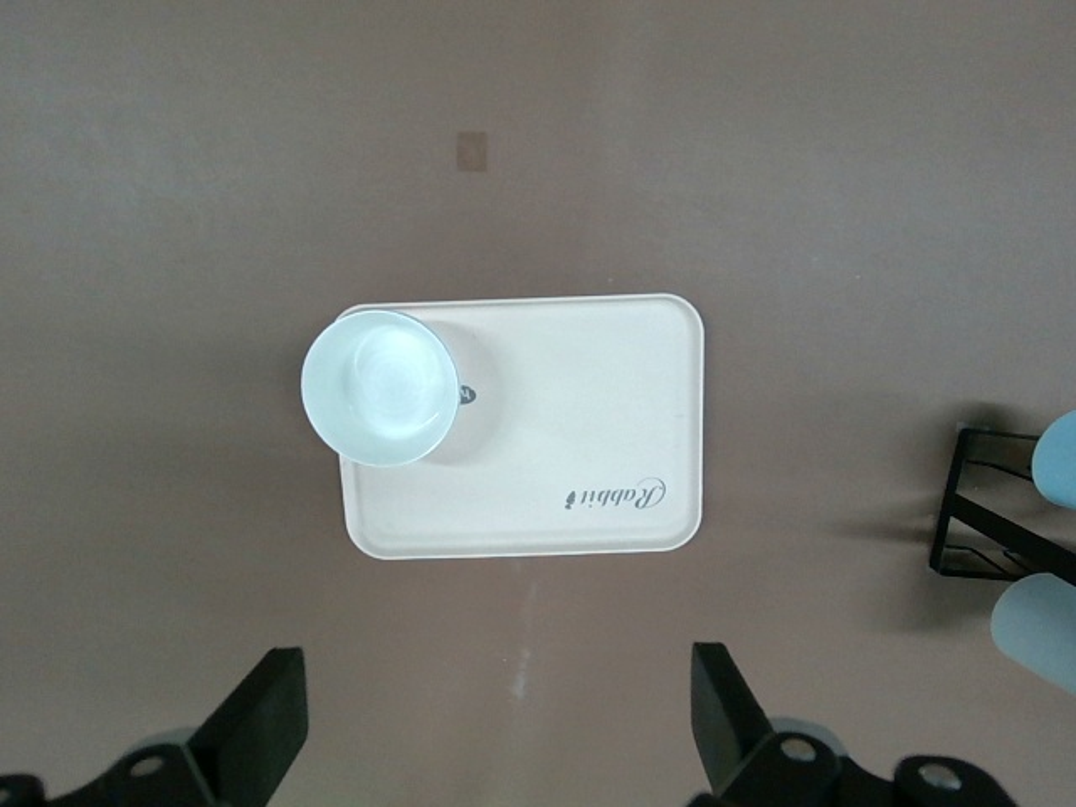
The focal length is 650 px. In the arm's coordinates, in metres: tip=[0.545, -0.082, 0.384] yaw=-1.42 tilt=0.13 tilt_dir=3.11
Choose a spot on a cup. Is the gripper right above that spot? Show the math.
Cup: pixel (379, 370)
Going straight down, the gripper lands at: (541, 385)
Gap right in the picture ~ -0.131 m
Gap up in the picture ~ 0.018 m
Picture right, in the arm's axes = (cos(yaw), sin(yaw)) = (cos(-1.42), sin(-1.42)) = (0.150, -0.989)
Picture up, in the arm's axes = (-sin(yaw), cos(yaw)) = (0.989, 0.150)
Move = gap right * picture right + gap up * picture up = -0.131 * (0.150, -0.989) + 0.018 * (0.989, 0.150) = (-0.002, 0.132) m
Target = tip + move = (0.545, -0.082) + (-0.002, 0.132) = (0.543, 0.050) m
Distance to move = sqrt((-0.002)**2 + 0.132**2) = 0.132 m
Lined up (within 0.02 m)? 0.132 >= 0.02, so no
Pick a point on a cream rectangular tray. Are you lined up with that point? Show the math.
Cream rectangular tray: pixel (574, 453)
Going straight down, the gripper lands at: (541, 385)
Gap right in the picture ~ 0.025 m
Gap up in the picture ~ -0.059 m
Picture right, in the arm's axes = (cos(yaw), sin(yaw)) = (cos(-1.42), sin(-1.42)) = (0.150, -0.989)
Picture up, in the arm's axes = (-sin(yaw), cos(yaw)) = (0.989, 0.150)
Move = gap right * picture right + gap up * picture up = 0.025 * (0.150, -0.989) + (-0.059) * (0.989, 0.150) = (-0.055, -0.034) m
Target = tip + move = (0.545, -0.082) + (-0.055, -0.034) = (0.490, -0.116) m
Distance to move = sqrt((-0.055)**2 + (-0.034)**2) = 0.065 m
Lined up (within 0.02 m)? 0.065 >= 0.02, so no
